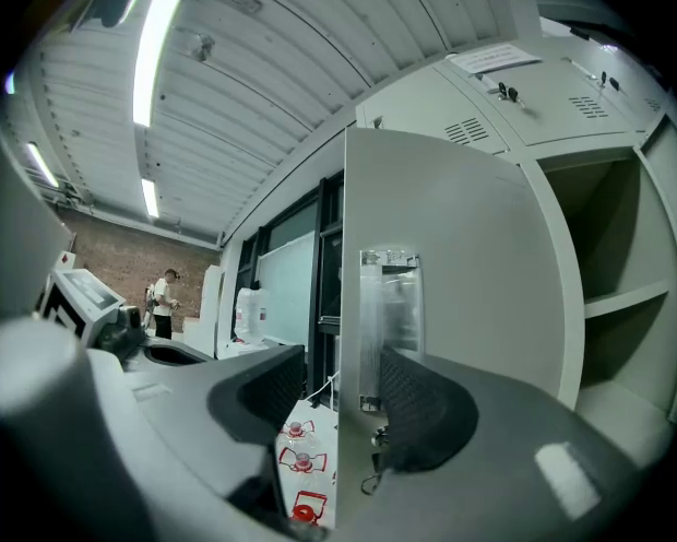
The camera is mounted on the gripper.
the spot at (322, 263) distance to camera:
1.44 meters
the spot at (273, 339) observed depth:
1.94 meters
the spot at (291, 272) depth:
1.93 meters
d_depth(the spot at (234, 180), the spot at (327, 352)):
0.65 meters
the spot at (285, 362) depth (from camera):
0.08 meters
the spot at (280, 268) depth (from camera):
2.15 meters
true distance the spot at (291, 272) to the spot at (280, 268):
0.31 meters
